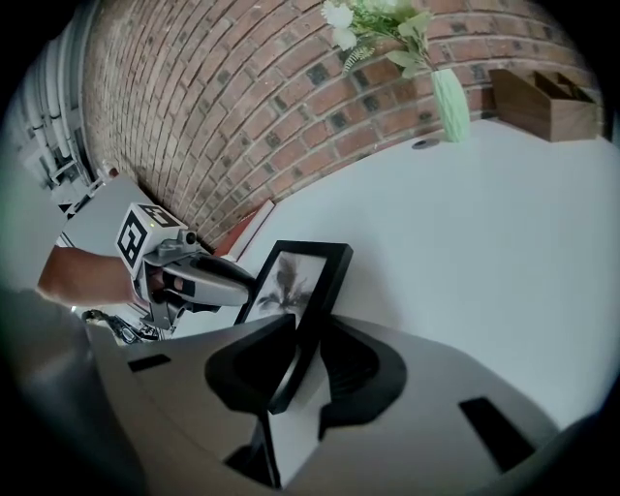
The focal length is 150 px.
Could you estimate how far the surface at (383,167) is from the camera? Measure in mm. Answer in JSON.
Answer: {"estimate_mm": 251}
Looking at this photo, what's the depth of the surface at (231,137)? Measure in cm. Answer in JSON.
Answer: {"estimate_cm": 35.3}
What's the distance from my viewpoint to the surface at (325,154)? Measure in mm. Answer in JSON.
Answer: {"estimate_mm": 355}
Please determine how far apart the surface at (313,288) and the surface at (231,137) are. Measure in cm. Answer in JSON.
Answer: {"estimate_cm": 49.6}
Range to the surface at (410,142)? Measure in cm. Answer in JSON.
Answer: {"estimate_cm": 25.5}
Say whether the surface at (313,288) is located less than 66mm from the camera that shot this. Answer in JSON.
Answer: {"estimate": false}
